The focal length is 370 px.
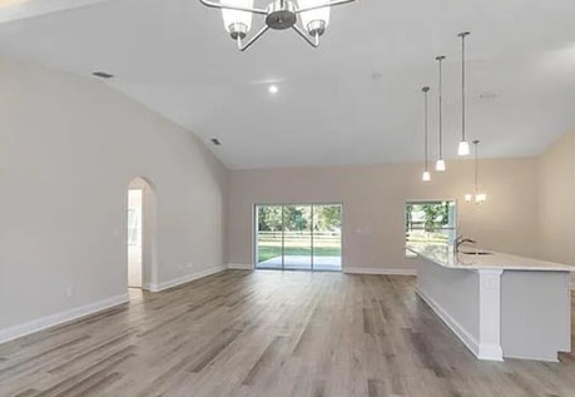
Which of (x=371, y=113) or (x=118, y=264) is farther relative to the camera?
(x=371, y=113)

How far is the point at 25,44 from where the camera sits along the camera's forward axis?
3716 mm

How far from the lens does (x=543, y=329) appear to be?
3543 millimetres

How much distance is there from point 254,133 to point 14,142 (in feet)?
15.9

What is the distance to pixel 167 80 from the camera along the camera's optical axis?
4.81 m

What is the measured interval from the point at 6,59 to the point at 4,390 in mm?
3445

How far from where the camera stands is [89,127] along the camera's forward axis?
529 centimetres

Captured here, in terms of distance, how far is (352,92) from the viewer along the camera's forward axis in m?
6.48

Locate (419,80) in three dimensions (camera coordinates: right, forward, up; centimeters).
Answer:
(202, 594, 181)

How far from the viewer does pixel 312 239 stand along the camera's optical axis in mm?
10159

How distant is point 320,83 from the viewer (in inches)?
245

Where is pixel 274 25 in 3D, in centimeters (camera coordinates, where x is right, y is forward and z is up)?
(-7, 193, 87)

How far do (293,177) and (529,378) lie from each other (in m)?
7.55

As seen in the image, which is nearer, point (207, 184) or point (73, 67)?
point (73, 67)

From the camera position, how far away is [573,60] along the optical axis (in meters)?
5.29

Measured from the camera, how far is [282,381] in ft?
9.76

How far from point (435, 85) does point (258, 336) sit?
468cm

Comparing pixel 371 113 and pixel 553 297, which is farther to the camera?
pixel 371 113

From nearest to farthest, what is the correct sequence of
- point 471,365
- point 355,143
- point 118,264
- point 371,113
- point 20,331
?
point 471,365, point 20,331, point 118,264, point 371,113, point 355,143

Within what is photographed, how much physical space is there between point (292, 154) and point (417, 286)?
429 cm

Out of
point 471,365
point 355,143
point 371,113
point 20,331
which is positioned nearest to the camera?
point 471,365

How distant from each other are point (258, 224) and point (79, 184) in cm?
594

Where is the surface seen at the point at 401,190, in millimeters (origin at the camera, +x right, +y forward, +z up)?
(2858, 9499, 170)
